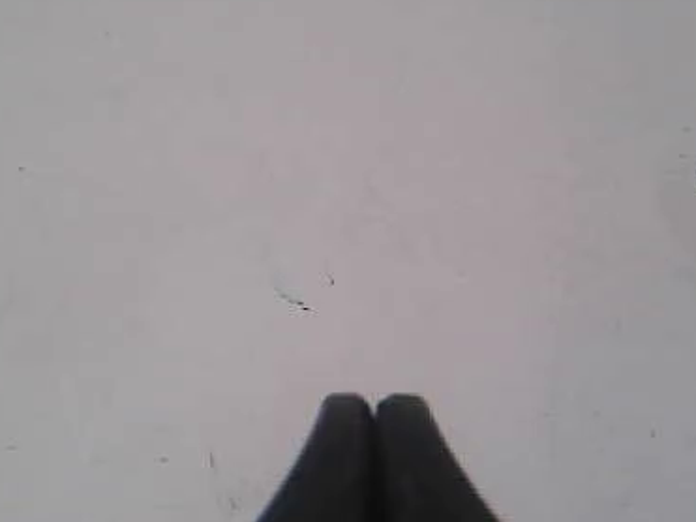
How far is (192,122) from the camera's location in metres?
0.42

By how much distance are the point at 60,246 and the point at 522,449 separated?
0.628 ft

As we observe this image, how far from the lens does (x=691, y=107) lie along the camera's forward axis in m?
0.42

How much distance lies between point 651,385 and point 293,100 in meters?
0.21

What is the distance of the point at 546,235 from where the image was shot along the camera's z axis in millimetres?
358

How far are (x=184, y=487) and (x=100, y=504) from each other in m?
0.02

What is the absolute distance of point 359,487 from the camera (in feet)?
0.31

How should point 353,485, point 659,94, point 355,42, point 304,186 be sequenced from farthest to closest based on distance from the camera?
point 355,42
point 659,94
point 304,186
point 353,485

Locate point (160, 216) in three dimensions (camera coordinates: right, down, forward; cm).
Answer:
(-7.5, -1.8, 37.2)

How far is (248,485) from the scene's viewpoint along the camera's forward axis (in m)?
0.28

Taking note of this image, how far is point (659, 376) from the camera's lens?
0.31m

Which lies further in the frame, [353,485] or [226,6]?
[226,6]

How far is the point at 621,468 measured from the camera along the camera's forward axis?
0.921ft

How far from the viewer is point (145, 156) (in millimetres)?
402

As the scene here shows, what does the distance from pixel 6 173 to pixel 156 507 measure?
18.6 cm

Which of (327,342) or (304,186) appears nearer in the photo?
(327,342)

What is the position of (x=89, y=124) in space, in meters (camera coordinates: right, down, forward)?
(-0.118, -0.062, 0.421)

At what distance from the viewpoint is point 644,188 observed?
0.38m

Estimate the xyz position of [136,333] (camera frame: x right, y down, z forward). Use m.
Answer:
(-0.074, 0.025, 0.327)

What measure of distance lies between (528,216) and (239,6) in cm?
22.8

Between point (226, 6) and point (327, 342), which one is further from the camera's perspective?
point (226, 6)

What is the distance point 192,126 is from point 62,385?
0.15 m

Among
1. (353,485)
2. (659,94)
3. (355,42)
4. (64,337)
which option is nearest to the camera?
(353,485)
